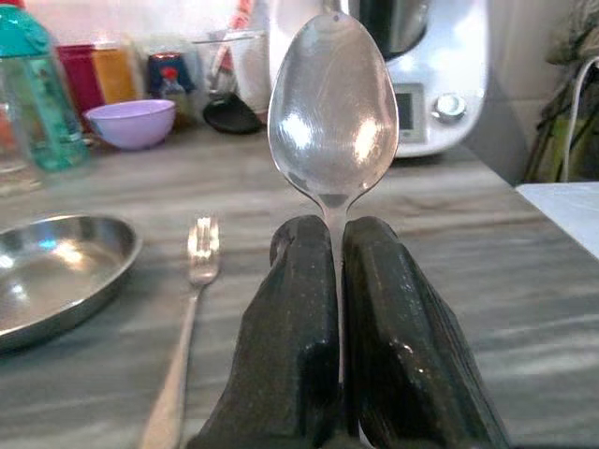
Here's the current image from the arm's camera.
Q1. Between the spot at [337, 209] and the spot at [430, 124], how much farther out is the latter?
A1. Depth difference is 36.8 centimetres.

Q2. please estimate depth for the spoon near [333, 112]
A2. It's about 11.9 centimetres away.

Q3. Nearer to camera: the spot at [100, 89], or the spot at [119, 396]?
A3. It looks like the spot at [119, 396] is nearer.

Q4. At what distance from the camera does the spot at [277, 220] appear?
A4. It's 37.7 centimetres away.

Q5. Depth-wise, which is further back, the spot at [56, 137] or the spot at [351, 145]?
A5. The spot at [56, 137] is the farther one.

